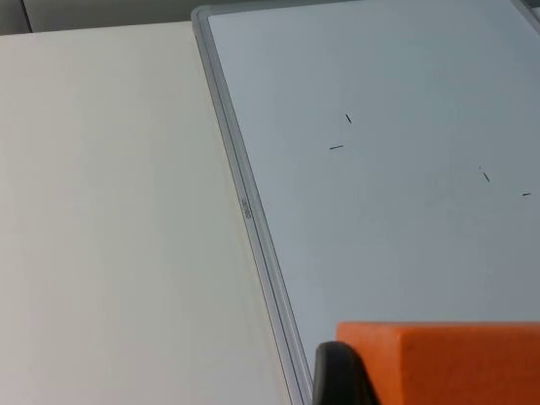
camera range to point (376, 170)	0.534 m
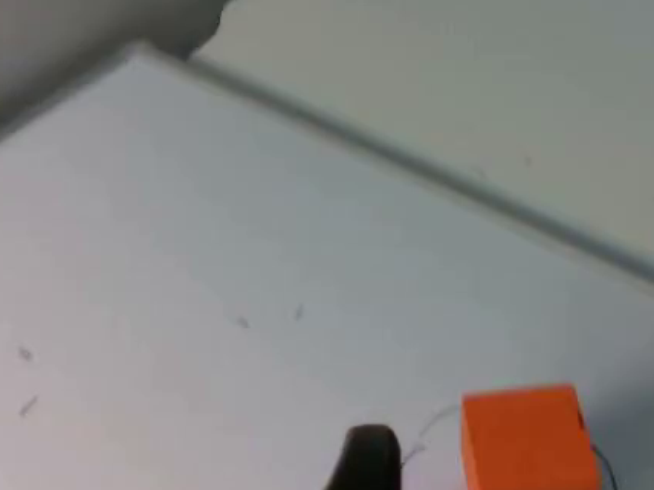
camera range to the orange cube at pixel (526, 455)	0.395 m
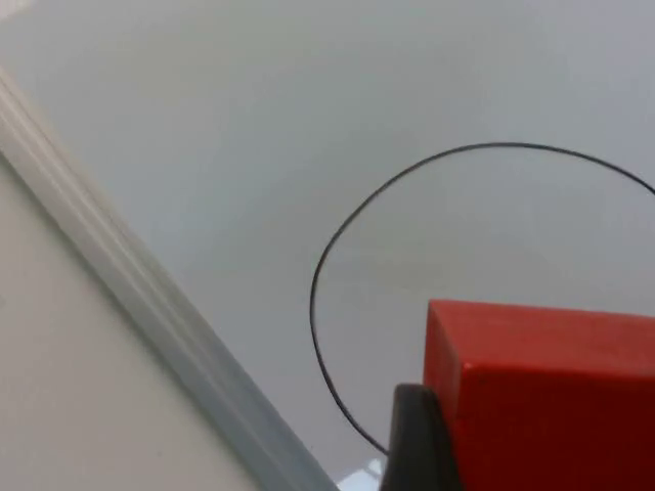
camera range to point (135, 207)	0.200 m
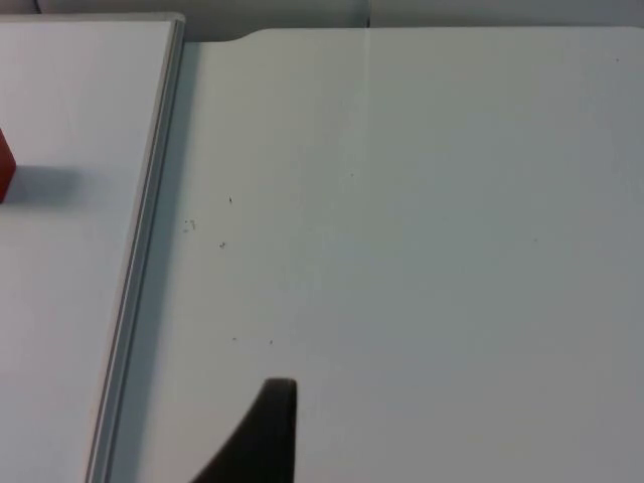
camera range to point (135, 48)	0.667 m
